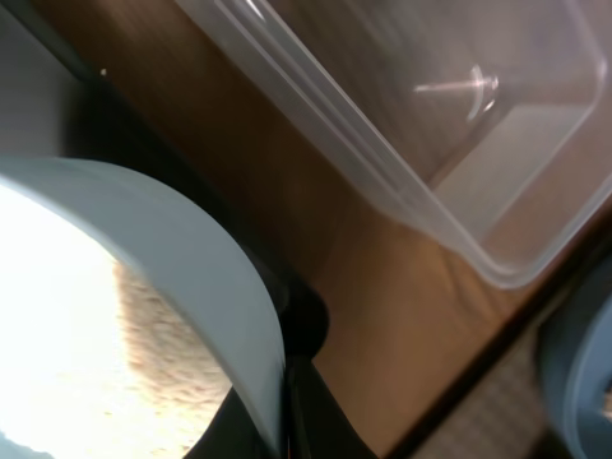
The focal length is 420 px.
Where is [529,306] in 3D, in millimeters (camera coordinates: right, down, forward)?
(170, 59, 326)

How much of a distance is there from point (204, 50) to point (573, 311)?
29.4 cm

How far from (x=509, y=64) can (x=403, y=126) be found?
81 mm

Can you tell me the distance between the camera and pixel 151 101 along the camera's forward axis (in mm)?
203

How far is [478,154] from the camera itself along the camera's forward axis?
0.253 metres

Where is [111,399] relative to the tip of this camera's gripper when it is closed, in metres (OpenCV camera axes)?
(-0.041, 0.008, 0.003)

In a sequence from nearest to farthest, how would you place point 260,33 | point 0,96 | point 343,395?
point 0,96 → point 260,33 → point 343,395

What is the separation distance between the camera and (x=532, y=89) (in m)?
0.246

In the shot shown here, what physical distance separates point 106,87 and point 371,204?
161mm

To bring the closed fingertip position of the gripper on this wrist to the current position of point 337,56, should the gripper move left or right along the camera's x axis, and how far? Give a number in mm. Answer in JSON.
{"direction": "right", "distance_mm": 24}

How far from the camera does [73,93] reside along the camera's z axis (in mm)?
189

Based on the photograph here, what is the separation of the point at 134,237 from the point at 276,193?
0.589 feet

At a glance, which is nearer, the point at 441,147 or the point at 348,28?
the point at 348,28

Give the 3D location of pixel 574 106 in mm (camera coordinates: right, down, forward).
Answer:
(138, -63, 221)

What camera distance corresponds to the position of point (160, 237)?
6.4 centimetres

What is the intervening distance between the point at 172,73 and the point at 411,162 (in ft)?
0.487

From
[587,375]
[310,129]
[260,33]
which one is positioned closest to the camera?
[260,33]

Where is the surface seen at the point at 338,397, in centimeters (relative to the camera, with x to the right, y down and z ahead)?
(2.2, 11.5, 28.5)

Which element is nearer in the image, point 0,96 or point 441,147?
point 0,96

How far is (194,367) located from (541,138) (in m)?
0.216

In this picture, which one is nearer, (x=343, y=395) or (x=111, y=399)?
(x=111, y=399)

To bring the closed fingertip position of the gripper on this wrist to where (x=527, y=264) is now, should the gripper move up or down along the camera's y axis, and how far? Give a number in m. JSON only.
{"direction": "up", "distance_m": 0.019}

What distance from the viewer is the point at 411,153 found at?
0.853 feet

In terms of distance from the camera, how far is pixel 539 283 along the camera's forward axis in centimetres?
32.4

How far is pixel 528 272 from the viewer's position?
18.0 cm

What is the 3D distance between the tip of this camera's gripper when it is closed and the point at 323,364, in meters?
0.189

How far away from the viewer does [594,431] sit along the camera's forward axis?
0.358 metres
